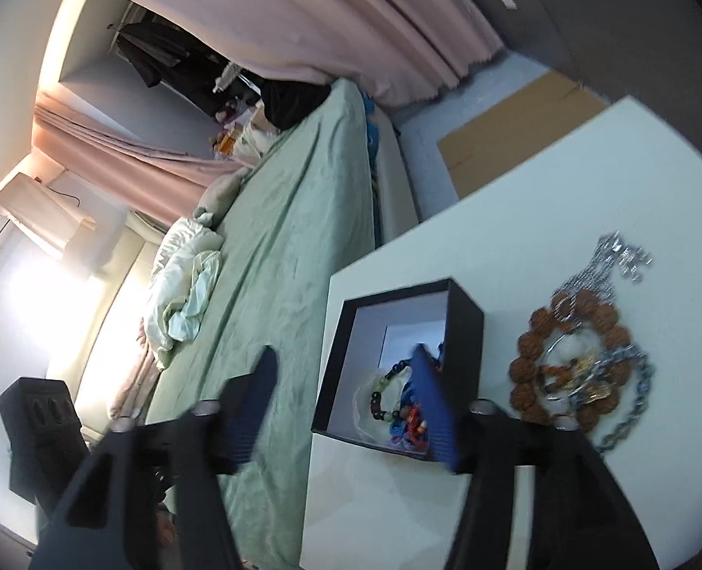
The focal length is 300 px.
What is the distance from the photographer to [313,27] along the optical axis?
1.064 metres

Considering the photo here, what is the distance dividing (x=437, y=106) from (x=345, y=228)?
1.297 metres

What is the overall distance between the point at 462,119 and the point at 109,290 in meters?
2.534

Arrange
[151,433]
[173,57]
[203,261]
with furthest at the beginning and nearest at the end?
[173,57] → [203,261] → [151,433]

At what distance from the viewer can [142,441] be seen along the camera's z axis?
2.61 inches

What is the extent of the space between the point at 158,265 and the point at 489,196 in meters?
1.410

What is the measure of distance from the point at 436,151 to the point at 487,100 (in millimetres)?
379

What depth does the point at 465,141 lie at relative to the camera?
1.067 m

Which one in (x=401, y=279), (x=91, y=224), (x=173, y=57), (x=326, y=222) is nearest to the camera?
(x=401, y=279)

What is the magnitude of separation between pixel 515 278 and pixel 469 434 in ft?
0.587

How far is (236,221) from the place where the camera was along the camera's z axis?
1257mm

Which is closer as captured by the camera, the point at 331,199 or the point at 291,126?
the point at 331,199

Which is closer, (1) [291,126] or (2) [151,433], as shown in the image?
(2) [151,433]

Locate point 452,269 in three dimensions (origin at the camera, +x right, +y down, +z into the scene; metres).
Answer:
(0.095, -0.014, 0.267)

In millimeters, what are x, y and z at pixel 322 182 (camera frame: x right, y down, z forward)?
(-65, -236, 656)

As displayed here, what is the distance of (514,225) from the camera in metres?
0.233

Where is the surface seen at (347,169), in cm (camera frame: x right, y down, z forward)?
(-0.7, -27.6, 67.4)

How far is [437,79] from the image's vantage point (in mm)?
1250

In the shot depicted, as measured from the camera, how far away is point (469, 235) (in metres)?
0.268

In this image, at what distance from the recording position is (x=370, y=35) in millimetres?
1067

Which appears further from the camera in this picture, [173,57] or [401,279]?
[173,57]

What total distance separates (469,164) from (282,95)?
996 millimetres

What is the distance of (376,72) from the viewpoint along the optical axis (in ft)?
4.186
